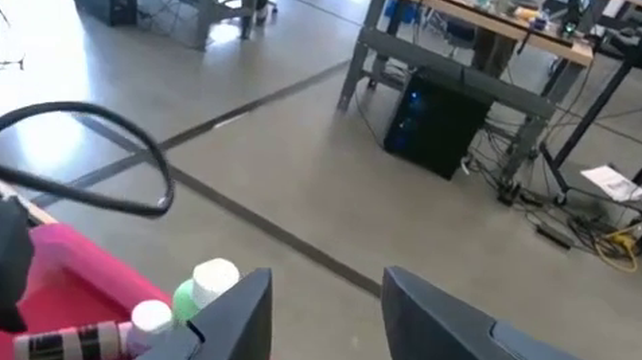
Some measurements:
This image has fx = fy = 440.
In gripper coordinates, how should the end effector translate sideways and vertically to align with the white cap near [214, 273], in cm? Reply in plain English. Shift 6 cm left and 7 cm down.
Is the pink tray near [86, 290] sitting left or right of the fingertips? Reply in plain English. Confirmed: left.
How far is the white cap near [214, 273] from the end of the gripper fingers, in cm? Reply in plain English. About 17 cm.
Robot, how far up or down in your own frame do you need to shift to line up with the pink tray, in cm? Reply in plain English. It's 16 cm down.
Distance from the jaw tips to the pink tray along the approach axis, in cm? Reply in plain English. 27 cm in the pointing direction.
